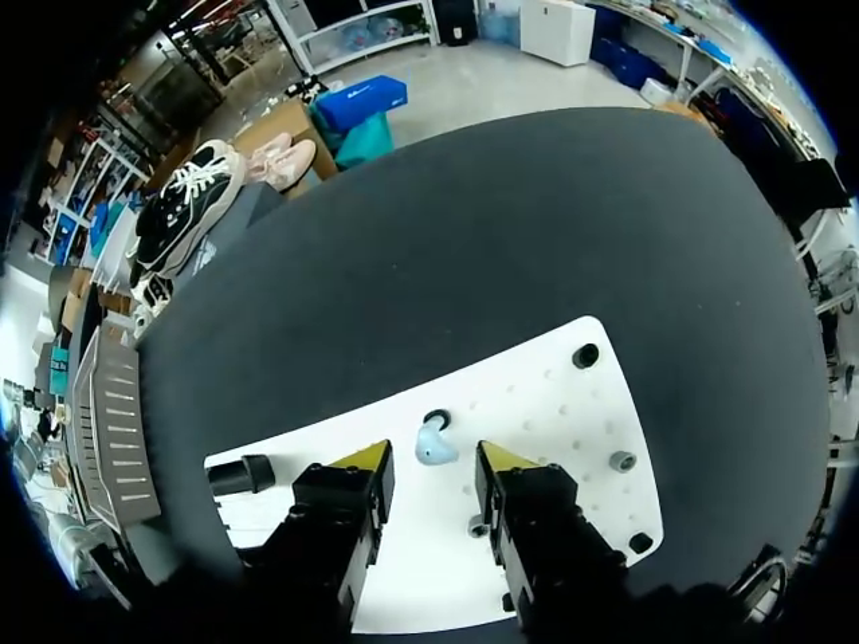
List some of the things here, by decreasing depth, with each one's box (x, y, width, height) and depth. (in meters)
- teal bag: [336, 113, 59, 56], 0.817 m
- cardboard box: [232, 98, 106, 83], 0.645 m
- pink shoe: [266, 140, 51, 52], 0.505 m
- white perforated board: [205, 317, 458, 316], 0.130 m
- light blue plastic part: [415, 416, 44, 50], 0.105 m

